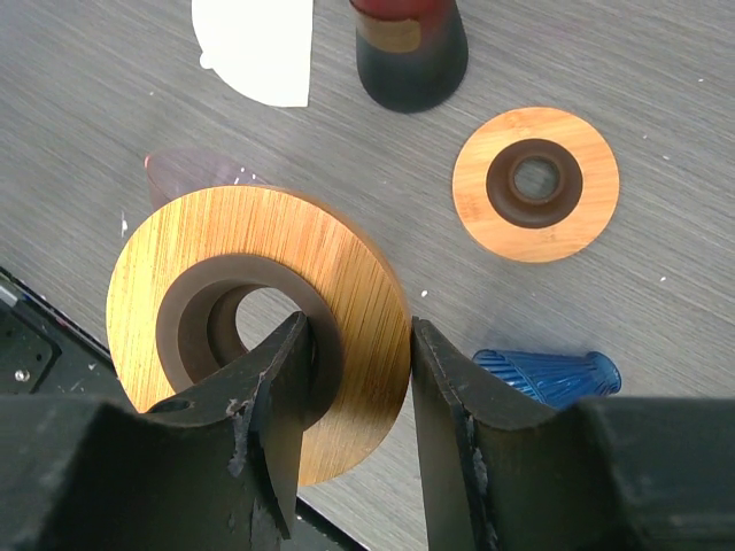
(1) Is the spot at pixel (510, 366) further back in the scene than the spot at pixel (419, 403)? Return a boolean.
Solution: true
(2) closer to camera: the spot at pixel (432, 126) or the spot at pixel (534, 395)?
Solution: the spot at pixel (534, 395)
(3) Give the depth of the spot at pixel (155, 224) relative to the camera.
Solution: 135 mm
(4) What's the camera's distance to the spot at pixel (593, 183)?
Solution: 325 mm
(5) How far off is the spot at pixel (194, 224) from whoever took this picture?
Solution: 132 mm
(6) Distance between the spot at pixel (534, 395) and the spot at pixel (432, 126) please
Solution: 222 mm
